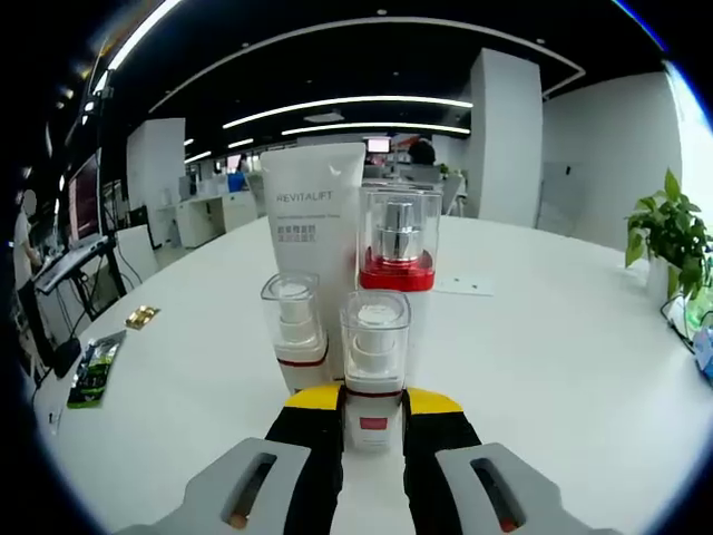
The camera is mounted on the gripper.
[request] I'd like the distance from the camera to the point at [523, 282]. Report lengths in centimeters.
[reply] Around 37.3 centimeters.
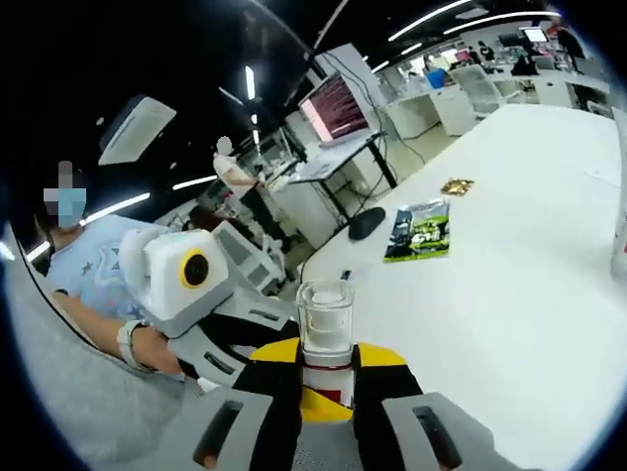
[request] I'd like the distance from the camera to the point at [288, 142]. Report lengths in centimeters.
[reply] Around 130.5 centimeters.
